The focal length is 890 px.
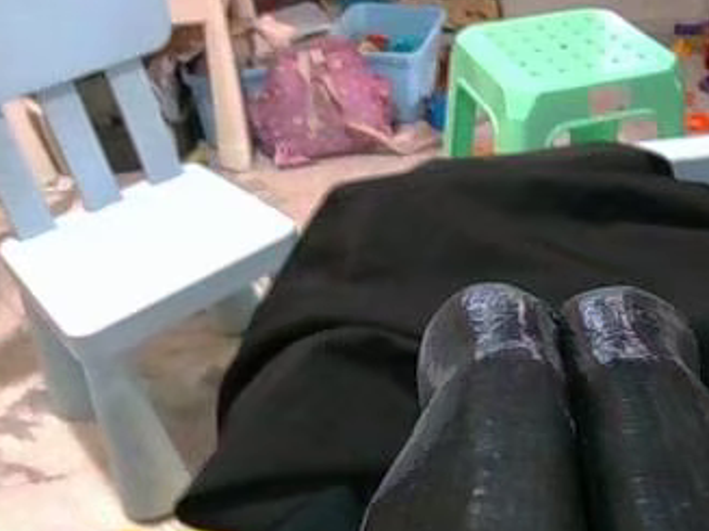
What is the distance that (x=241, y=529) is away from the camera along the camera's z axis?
1.122ft

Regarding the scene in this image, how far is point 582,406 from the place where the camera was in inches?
2.97

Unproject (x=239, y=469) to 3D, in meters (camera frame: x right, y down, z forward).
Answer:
(-0.044, 0.080, 0.352)

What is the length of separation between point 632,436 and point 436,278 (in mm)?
326

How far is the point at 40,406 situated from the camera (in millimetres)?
1298

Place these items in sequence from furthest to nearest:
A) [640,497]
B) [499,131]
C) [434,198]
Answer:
[499,131] > [434,198] > [640,497]

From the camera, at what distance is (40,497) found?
116.2 cm

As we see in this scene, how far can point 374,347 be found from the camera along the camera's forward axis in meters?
0.36

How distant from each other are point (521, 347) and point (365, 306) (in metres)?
0.30

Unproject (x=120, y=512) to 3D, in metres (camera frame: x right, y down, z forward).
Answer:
(-0.283, 0.305, 1.130)

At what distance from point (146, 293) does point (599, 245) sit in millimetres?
709

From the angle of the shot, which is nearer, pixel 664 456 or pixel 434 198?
pixel 664 456

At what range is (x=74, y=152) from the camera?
1161 millimetres

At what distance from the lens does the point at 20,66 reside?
1.10 m

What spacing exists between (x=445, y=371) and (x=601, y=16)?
126.7 cm

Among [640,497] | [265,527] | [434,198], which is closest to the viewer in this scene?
[640,497]

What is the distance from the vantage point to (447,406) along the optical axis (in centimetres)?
7.2

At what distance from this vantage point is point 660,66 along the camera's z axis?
1090 mm

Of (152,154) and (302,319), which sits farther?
(152,154)

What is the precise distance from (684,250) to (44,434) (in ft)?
3.47

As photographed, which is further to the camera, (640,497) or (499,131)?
(499,131)

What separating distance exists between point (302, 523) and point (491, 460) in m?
0.28

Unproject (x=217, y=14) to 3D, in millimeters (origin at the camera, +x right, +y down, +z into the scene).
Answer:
(-239, -451, 1640)
